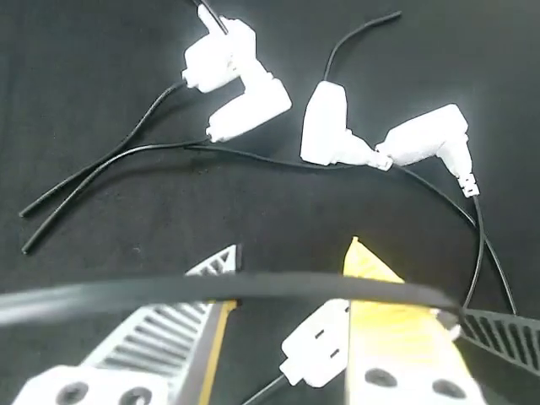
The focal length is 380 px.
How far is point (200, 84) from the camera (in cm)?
25.8
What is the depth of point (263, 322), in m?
0.21
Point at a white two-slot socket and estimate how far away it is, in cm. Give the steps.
Position in the image: (316, 349)
Edge pixels: (312, 385), (317, 309)
Apparent size = √((317 - 312)² + (385 - 309)²) = 76 px
Physical size ≈ 3.8 cm
Distance from the camera = focal length · physical size / apparent size = 380 · 3.8 / 76 = 19.0 cm
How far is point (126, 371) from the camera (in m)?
0.08
